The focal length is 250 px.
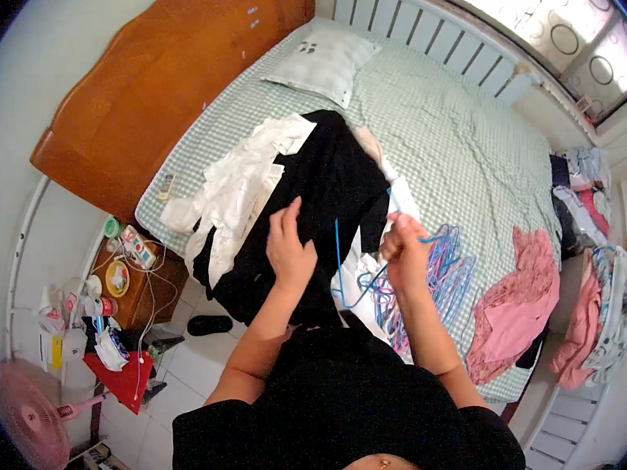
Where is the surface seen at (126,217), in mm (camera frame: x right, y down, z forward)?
(-840, -75, 856)

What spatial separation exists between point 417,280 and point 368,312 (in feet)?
1.823

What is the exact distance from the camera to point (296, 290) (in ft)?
1.305

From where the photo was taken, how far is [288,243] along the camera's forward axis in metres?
0.388

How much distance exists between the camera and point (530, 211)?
925 millimetres

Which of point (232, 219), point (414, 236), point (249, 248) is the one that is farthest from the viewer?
point (232, 219)

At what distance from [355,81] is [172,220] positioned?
1089 mm

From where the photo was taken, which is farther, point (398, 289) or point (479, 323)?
point (479, 323)

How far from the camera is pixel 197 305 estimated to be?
4.265ft

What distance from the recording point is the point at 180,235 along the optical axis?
854 millimetres

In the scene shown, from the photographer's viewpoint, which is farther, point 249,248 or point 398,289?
point 249,248

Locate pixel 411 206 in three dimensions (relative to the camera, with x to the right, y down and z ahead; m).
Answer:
(0.384, -0.111, 0.907)

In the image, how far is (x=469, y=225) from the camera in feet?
2.987

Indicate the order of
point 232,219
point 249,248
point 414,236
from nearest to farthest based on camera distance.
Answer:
1. point 414,236
2. point 249,248
3. point 232,219

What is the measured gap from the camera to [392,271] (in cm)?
35.9

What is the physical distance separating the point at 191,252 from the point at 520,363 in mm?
1593

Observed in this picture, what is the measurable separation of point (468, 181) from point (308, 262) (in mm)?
972

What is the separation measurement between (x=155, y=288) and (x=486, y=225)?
152.2 centimetres

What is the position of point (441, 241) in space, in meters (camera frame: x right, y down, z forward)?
(0.509, 0.027, 0.878)

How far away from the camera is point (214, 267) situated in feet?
2.671

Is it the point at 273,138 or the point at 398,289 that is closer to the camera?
the point at 398,289

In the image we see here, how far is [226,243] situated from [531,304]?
55.08 inches

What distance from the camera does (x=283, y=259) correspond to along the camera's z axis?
0.393 m
